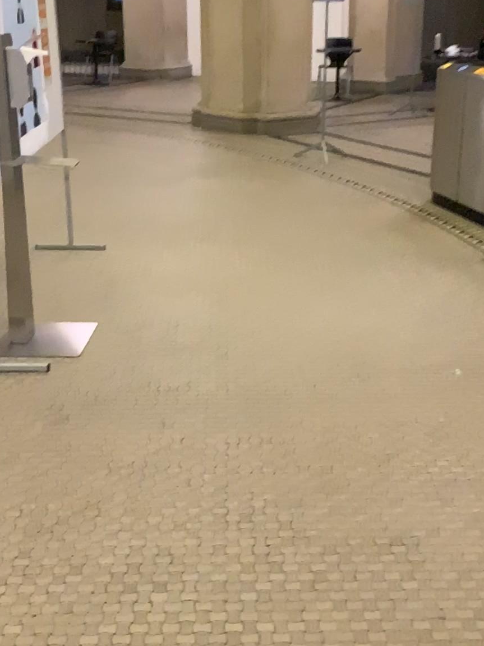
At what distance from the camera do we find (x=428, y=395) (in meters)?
3.51

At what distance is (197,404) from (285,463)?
550mm

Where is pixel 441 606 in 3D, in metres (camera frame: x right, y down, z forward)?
(0.51, 0.72, 2.36)

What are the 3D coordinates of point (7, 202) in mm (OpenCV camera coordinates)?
(-990, -509, 3750)

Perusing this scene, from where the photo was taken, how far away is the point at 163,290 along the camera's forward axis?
4.63 m

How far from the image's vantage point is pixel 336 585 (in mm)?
2444

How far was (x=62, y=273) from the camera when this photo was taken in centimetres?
485

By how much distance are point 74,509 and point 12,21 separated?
215cm

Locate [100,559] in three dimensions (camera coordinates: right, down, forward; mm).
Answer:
(-393, 655, 2544)

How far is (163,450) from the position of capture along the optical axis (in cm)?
313

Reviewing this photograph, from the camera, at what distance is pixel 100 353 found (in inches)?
154

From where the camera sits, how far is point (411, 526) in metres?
2.70

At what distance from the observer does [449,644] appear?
87.7 inches

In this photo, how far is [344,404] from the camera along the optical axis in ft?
11.3
